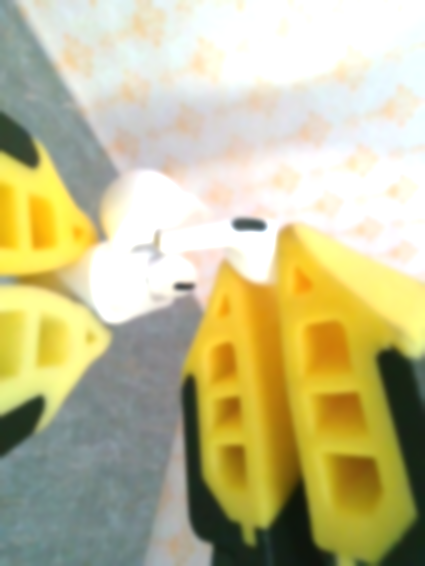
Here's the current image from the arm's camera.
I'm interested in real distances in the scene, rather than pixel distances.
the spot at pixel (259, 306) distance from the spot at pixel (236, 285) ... 9 millimetres
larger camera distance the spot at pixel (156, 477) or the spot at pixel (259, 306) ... the spot at pixel (156, 477)
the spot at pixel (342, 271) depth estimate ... 71 millimetres
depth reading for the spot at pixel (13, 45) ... 457 millimetres
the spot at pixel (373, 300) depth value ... 65 millimetres
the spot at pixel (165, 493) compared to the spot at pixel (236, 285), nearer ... the spot at pixel (236, 285)
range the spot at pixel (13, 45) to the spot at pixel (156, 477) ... 705 millimetres
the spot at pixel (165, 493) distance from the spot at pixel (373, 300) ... 744 millimetres
